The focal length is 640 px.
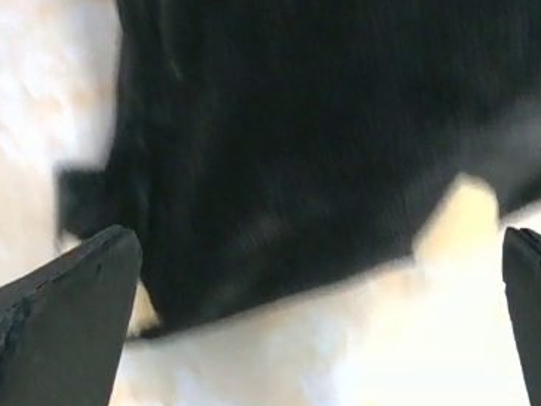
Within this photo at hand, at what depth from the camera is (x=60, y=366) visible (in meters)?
0.111

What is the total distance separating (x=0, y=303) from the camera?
0.101m

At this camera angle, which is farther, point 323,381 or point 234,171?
point 323,381

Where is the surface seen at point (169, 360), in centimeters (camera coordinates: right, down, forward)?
(-4.4, 7.0, 29.4)

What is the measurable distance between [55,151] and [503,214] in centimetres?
21.0

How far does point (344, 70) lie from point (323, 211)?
2.22 inches

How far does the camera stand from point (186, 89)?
20.2 cm

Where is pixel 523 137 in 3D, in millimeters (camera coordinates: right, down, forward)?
(84, -22, 205)

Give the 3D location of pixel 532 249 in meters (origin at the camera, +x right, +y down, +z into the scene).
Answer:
(0.052, 0.009, 0.124)

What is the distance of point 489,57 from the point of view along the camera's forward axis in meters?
0.167

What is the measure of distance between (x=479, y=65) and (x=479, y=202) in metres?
0.087

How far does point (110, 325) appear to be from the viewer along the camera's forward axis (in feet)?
0.441

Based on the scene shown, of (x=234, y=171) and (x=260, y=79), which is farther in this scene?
(x=234, y=171)

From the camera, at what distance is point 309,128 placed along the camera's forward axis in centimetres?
18.4

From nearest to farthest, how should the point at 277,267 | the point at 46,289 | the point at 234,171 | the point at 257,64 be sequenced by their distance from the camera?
1. the point at 46,289
2. the point at 257,64
3. the point at 234,171
4. the point at 277,267

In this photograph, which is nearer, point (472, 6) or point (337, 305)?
point (472, 6)

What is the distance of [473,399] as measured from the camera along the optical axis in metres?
0.278

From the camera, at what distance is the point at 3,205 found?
1.023 ft

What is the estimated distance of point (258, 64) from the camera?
17.6 centimetres

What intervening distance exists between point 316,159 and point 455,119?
1.69 inches

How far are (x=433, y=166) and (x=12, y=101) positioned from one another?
217 millimetres

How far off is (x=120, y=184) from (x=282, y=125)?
0.109m

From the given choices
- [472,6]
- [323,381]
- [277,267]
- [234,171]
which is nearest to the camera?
[472,6]
